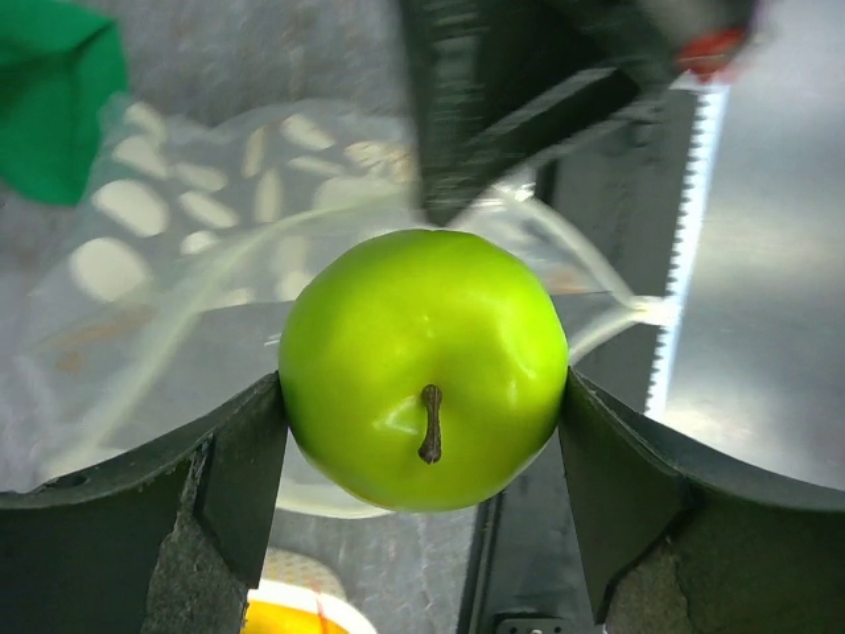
In this image, is the green apple less than 2 cm from the tips of the fingers? nope
